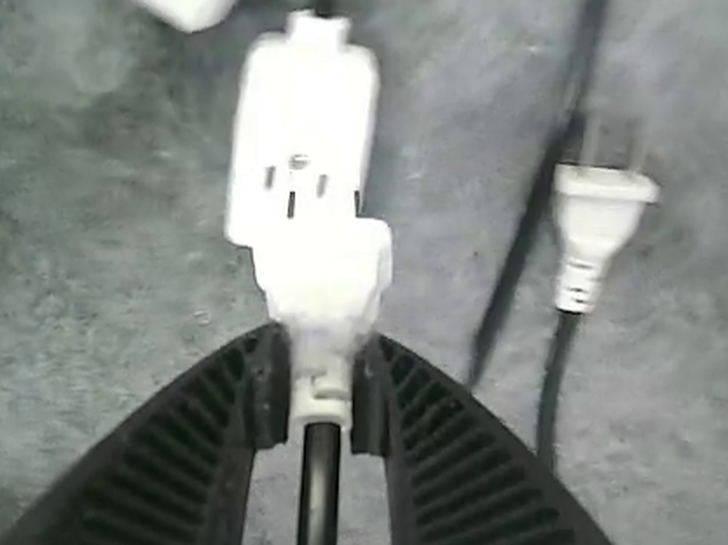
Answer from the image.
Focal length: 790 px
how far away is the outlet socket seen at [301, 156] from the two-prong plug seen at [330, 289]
approximately 2.4in
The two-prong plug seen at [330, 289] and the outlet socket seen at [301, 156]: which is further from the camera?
the outlet socket
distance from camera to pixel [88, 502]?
approximately 3.6in
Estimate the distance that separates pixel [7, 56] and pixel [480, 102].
approximately 4.5in
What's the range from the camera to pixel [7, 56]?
approximately 7.4in
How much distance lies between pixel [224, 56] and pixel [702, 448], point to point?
approximately 7.0in
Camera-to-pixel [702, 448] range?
approximately 9.4in
